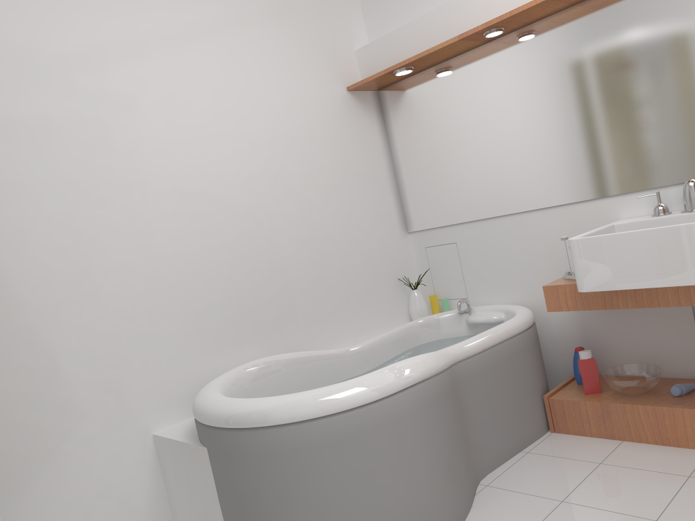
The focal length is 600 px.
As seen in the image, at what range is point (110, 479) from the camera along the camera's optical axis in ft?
7.81

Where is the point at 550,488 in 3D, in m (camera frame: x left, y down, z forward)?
(-0.79, 0.89, 2.34)

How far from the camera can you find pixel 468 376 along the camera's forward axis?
2548mm

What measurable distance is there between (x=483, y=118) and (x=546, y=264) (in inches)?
32.8

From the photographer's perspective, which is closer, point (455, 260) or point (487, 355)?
point (487, 355)

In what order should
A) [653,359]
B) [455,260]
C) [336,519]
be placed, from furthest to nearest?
[455,260]
[653,359]
[336,519]

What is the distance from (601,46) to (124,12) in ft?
6.93

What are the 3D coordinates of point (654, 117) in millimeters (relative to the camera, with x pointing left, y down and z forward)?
(-1324, -619, 2594)

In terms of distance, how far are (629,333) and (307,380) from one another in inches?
61.0

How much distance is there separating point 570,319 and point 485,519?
1241mm

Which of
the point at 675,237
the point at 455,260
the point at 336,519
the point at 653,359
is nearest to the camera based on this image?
the point at 336,519

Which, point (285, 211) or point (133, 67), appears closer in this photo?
point (133, 67)

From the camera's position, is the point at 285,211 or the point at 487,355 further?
the point at 285,211

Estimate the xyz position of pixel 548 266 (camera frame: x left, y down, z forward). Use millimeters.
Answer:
(-1032, 30, 3098)

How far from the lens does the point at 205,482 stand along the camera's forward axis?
2.25 m

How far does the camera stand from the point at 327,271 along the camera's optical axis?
128 inches

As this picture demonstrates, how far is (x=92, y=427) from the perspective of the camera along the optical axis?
2355 millimetres

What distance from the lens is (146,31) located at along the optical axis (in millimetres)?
2678

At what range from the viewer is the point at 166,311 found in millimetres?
2610

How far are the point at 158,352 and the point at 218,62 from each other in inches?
55.5

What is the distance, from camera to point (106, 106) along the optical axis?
2.52m

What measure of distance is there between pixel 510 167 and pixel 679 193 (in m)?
0.82

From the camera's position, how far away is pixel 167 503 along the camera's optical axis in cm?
253
